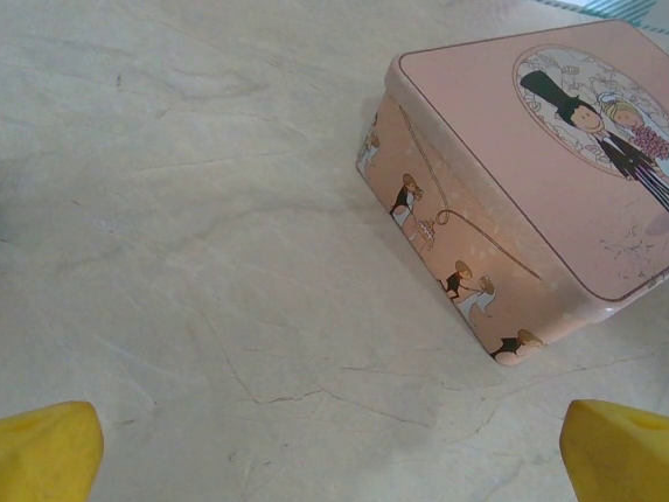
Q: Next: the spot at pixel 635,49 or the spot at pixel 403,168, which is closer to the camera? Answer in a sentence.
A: Between the spot at pixel 635,49 and the spot at pixel 403,168, the one closer to the camera is the spot at pixel 403,168.
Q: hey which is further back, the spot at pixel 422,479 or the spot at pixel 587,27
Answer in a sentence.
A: Between the spot at pixel 422,479 and the spot at pixel 587,27, the greater distance from the camera belongs to the spot at pixel 587,27.
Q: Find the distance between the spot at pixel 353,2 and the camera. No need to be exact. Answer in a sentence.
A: The spot at pixel 353,2 has a depth from the camera of 445 mm.
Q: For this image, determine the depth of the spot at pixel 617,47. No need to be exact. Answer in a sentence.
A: As far as I can tell, the spot at pixel 617,47 is 336 mm from the camera.
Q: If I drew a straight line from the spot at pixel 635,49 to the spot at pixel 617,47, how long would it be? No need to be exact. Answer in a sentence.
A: The distance separating the spot at pixel 635,49 and the spot at pixel 617,47 is roughly 18 mm.
